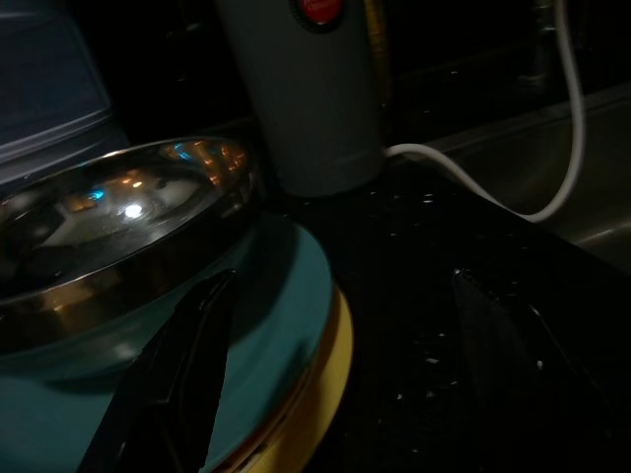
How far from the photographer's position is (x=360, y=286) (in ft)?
0.79

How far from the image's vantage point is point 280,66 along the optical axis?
12.58 inches

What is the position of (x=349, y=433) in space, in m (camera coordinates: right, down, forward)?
(0.012, 0.080, 0.158)

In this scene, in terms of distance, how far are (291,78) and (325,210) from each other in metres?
0.11

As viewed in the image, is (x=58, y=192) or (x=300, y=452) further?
(x=58, y=192)

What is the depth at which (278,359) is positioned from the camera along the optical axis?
0.17m

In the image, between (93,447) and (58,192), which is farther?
(58,192)

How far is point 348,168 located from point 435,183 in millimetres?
78

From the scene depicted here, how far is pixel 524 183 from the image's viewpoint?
49.6cm

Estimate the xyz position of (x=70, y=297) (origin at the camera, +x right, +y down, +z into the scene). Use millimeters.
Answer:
(-87, 23, 139)

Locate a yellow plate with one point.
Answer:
(314, 389)

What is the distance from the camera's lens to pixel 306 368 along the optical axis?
0.525ft

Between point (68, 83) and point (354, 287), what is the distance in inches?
11.91

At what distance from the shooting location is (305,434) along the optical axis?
145 millimetres

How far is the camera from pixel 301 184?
0.38 m

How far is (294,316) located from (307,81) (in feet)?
0.70

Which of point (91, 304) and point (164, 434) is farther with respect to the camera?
point (91, 304)

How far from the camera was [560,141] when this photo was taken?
487 millimetres
